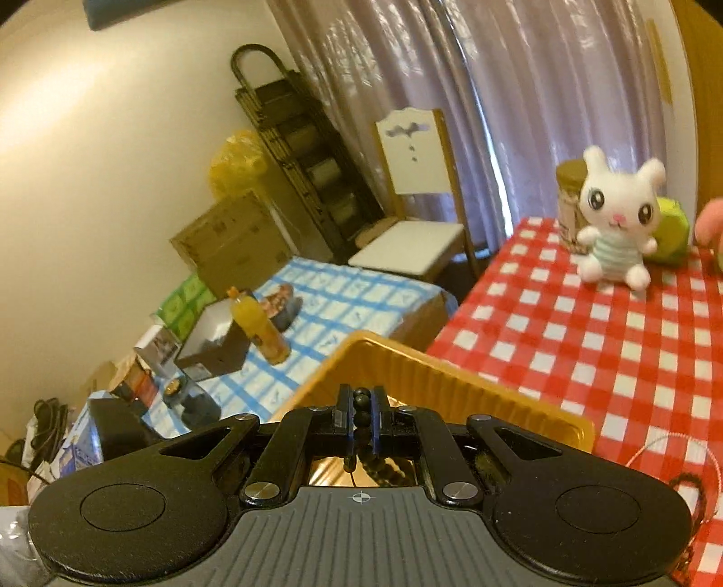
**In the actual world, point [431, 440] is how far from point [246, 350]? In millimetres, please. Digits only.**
1148

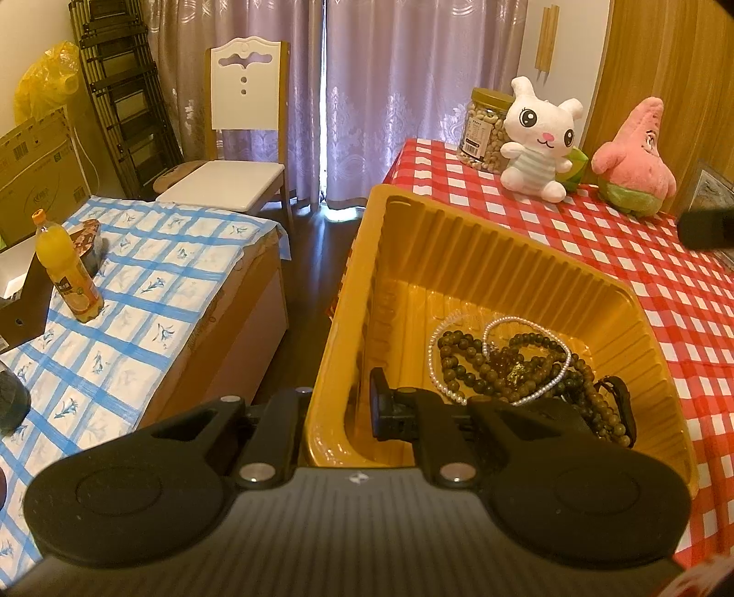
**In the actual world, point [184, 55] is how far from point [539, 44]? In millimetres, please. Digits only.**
1632

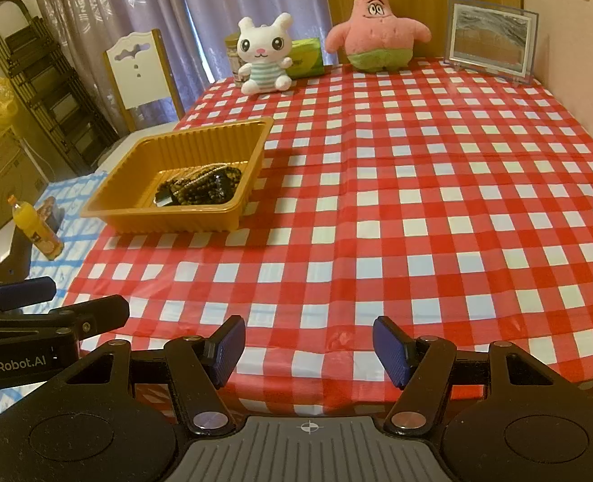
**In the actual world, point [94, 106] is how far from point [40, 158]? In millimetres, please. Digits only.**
622

